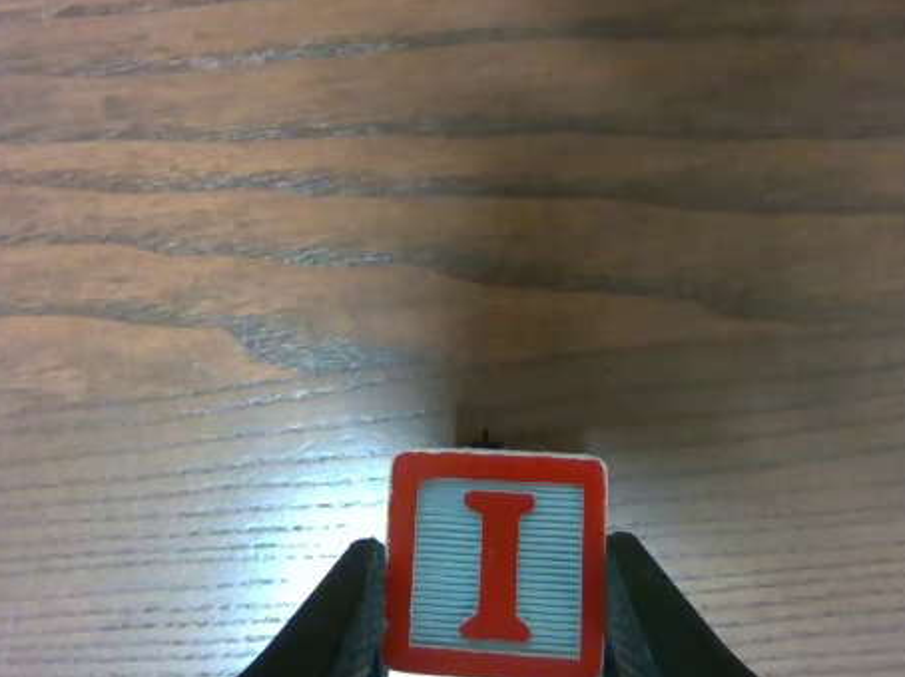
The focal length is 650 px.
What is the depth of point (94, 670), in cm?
14.1
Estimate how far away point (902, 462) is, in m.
0.124
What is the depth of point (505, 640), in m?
0.081
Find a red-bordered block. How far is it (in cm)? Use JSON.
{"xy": [499, 512], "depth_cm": 8.4}
